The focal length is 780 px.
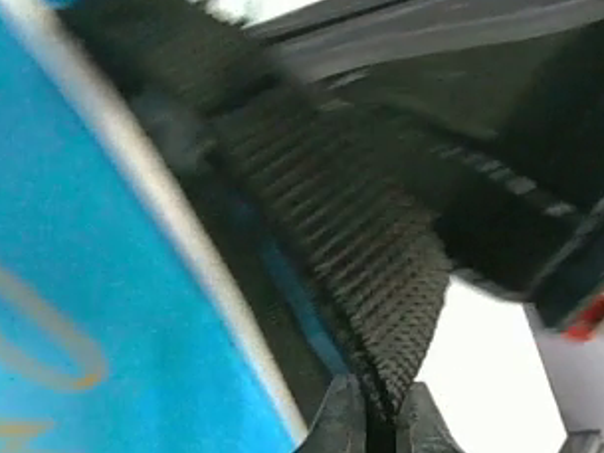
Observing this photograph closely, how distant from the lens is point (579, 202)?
0.492 feet

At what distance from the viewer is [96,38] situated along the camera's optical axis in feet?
0.432

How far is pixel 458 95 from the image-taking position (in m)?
0.145

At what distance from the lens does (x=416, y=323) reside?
0.445 ft

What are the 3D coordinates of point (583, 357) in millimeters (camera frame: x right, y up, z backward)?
(310, -144, -817)

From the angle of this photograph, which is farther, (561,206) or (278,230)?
(561,206)

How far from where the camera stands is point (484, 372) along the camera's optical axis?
0.666 m

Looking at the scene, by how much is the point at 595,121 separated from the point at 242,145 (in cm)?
7.0

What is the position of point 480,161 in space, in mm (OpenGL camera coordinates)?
(36, 13, -153)

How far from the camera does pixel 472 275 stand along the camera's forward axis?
0.532ft

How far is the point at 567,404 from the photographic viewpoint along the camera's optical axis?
33.14 inches

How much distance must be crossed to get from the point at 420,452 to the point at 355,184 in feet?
0.176

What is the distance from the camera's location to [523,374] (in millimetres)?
727

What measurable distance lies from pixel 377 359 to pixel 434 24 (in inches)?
2.32

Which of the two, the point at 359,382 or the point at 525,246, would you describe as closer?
the point at 359,382

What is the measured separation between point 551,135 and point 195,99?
0.231 feet

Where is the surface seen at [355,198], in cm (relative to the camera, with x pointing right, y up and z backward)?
(1.0, 0.5, -13.8)

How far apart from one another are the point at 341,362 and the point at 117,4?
0.070 metres

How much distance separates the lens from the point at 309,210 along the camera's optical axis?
0.431 ft

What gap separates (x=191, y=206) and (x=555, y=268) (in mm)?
74

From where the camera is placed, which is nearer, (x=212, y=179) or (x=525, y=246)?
(x=212, y=179)
